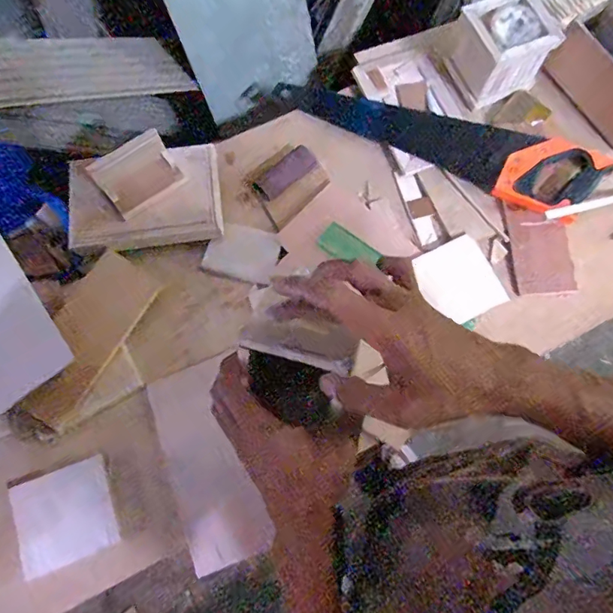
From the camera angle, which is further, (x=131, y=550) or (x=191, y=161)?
(x=191, y=161)

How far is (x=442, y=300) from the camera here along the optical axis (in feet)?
2.231

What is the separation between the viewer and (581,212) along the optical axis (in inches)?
26.98

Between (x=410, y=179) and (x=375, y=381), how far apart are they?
46.4 centimetres

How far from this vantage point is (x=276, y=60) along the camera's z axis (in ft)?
2.618

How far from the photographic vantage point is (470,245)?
682mm

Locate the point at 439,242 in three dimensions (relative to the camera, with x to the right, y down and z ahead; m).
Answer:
(0.203, -0.098, 0.693)

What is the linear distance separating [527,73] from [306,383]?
620 mm

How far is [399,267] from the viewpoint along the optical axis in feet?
1.128

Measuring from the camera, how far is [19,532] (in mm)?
575

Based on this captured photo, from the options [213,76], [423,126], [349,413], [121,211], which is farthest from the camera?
[213,76]

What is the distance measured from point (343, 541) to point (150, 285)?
1.545ft

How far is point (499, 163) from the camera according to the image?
691 millimetres

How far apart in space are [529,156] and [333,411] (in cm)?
55.1

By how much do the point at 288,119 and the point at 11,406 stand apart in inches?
23.17

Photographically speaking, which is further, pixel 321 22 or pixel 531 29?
pixel 321 22

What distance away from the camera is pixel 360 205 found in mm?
706

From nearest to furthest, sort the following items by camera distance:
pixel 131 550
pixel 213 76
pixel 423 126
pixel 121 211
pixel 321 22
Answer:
1. pixel 131 550
2. pixel 121 211
3. pixel 423 126
4. pixel 213 76
5. pixel 321 22

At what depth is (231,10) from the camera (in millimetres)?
736

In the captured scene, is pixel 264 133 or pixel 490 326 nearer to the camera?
pixel 490 326

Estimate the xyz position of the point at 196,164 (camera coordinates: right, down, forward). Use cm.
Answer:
(-15.8, -20.3, 65.3)

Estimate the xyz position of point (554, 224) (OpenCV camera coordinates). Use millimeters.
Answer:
(370, -122, 682)

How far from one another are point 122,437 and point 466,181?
0.626 metres
